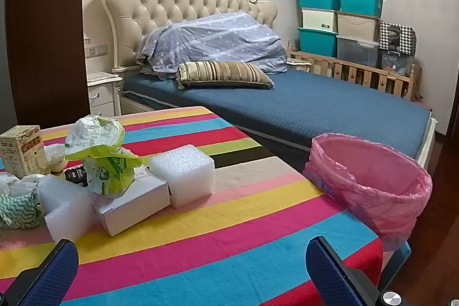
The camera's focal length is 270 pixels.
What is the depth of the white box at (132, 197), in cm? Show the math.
Actual span ≈ 9.0 cm
Endpoints: (97, 218), (164, 180)
Span in the image = √((164 − 97)² + (218 − 180)²) = 77 px
Depth = focal length × actual span / span in the image = 270 × 9.0 / 77 = 31.6 cm
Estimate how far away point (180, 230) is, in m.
0.310
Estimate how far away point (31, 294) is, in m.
0.069
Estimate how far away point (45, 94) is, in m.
0.804
